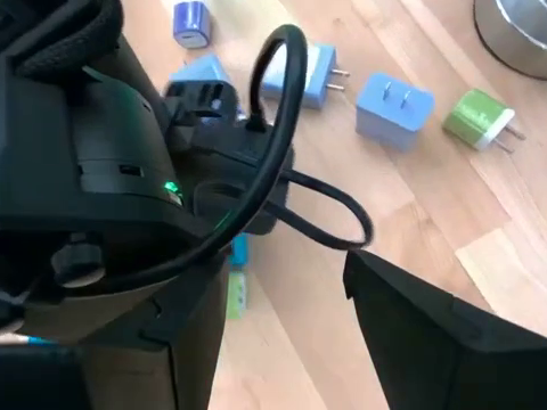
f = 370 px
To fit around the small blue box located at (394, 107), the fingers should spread 4.7 cm.
